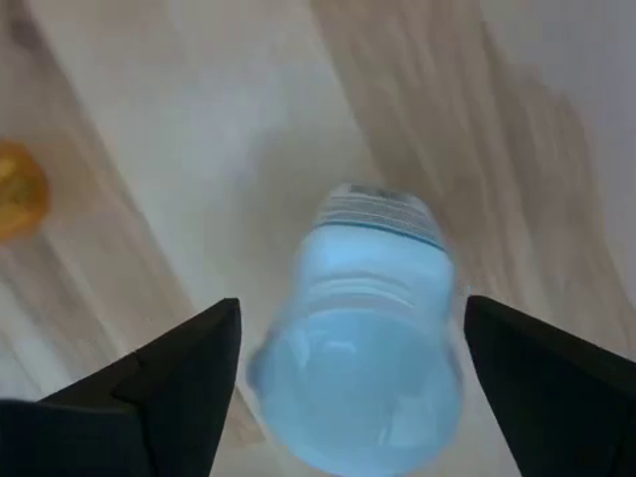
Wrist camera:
Work out how far the white bottle at (361,347) is from the camera's viewpoint. (Unit: millimetres) Answer in a sentence. The distance between the camera and the white bottle at (361,347) comes out to 74 mm.
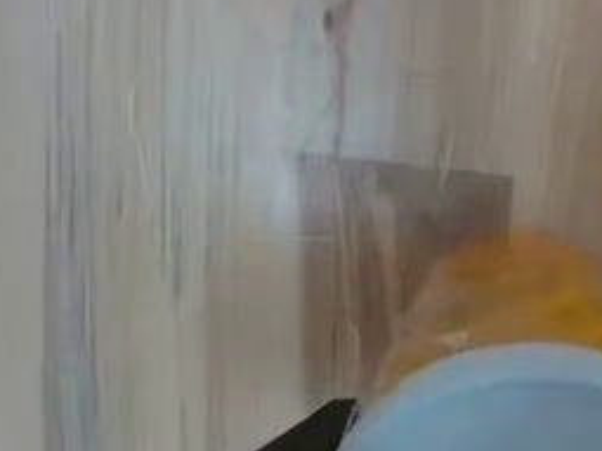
Work out how far the surface at (149,145) is from the camera's viewpoint. (Unit: millimetres) Answer in a sentence. The distance between the camera and the surface at (149,145) comes out to 150 mm.
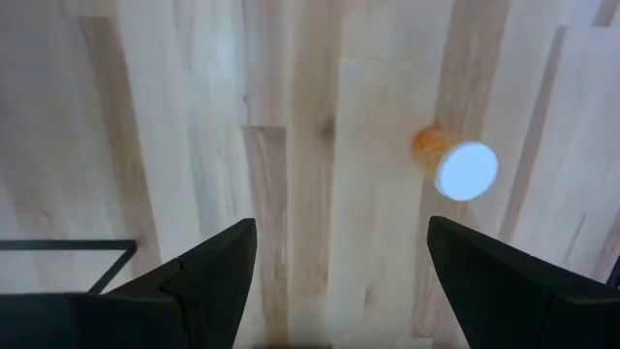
Work out how far the surface at (297,293) is from the camera's viewpoint. (Unit: millimetres) Answer in a sentence. The distance between the camera and the surface at (297,293) comes out to 341 mm.
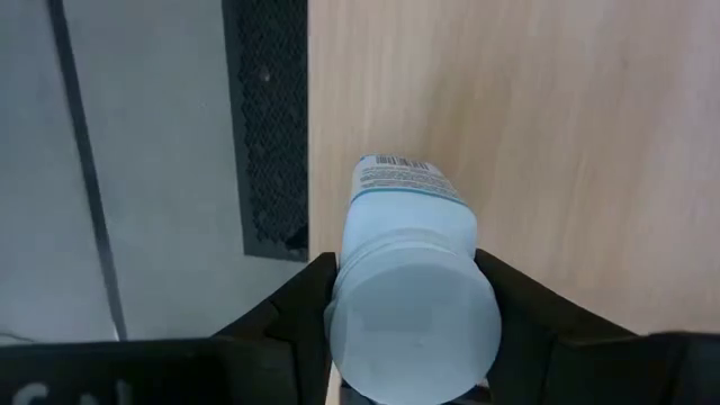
Work out how far the white bottle at (411,281) is from the camera's viewpoint. (Unit: millimetres) Answer in a sentence. The distance between the camera and the white bottle at (411,281) comes out to 74 mm.
